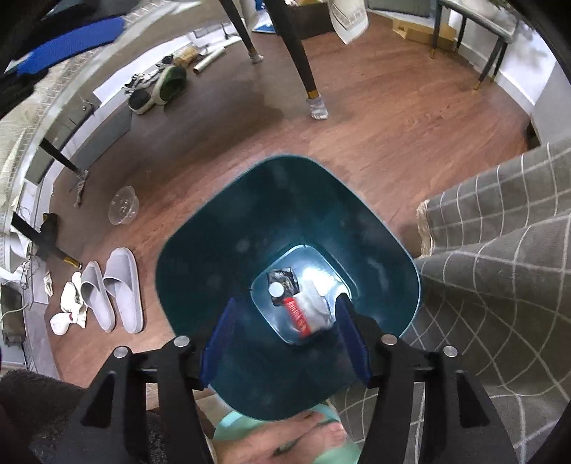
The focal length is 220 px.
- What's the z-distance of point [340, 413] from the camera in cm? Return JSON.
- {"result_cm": 17.9}
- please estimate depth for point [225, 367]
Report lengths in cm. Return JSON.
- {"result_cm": 21.3}
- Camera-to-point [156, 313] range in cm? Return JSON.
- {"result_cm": 49.6}
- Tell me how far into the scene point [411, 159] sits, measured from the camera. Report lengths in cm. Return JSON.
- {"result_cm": 50.6}
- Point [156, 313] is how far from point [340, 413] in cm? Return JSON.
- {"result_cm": 51.7}
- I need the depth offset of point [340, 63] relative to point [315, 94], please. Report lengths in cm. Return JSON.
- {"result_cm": 16.6}
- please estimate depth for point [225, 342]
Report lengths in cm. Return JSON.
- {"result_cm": 9.5}
